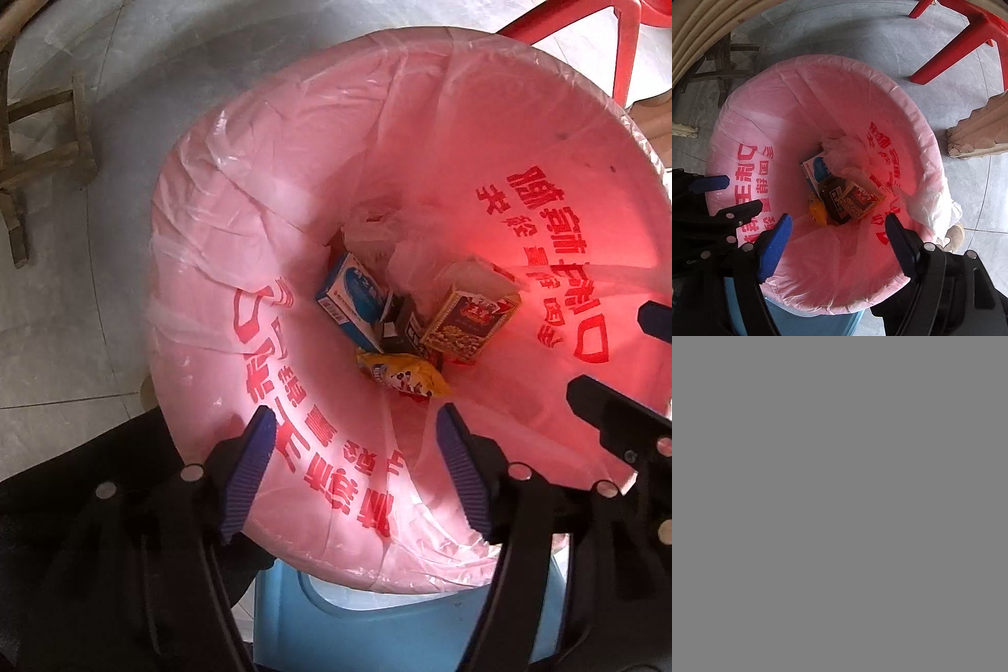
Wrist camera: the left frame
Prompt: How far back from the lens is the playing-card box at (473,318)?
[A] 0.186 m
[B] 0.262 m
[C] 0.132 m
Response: [B]

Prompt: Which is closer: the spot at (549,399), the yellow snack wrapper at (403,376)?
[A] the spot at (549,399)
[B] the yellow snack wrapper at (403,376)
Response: [A]

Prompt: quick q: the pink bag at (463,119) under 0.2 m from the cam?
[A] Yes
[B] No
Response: [A]

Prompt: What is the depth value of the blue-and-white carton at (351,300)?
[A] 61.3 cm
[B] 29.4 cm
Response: [B]

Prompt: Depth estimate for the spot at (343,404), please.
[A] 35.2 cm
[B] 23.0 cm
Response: [B]

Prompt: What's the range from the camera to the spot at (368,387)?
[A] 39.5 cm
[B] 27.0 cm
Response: [B]

